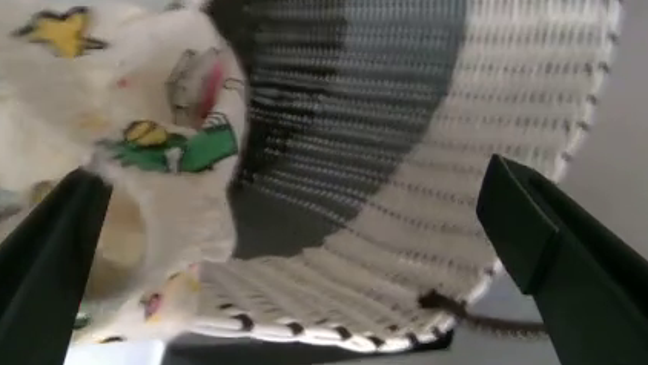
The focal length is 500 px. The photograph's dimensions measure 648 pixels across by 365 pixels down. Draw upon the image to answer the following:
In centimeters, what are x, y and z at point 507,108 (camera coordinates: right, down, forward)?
(17.8, -7.3, 51.3)

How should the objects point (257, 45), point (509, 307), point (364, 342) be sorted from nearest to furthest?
1. point (364, 342)
2. point (257, 45)
3. point (509, 307)

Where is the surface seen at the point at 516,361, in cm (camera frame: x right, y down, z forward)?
(41.6, 39.1, 113.9)

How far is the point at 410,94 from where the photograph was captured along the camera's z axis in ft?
1.893

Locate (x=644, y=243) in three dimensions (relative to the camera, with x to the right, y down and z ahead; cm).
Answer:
(52.9, 10.1, 89.5)

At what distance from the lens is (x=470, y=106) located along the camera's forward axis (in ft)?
1.755

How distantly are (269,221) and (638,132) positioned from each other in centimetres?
74.5

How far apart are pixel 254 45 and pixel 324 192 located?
0.276m

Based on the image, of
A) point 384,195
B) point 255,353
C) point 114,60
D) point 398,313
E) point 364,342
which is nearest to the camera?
point 114,60

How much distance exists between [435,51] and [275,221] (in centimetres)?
27.4

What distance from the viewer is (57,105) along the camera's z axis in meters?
0.142

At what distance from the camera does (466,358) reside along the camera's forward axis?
1.203 m

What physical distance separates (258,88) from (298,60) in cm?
6.6

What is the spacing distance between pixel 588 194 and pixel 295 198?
0.657 metres

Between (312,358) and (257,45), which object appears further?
(312,358)

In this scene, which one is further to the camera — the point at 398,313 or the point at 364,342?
the point at 398,313

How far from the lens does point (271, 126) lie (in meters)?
0.641

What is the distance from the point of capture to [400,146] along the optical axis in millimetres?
532

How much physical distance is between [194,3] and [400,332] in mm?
229

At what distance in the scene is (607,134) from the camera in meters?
0.943

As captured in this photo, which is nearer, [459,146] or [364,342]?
[364,342]

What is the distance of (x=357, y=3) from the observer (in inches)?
24.39

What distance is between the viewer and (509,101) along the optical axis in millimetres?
519
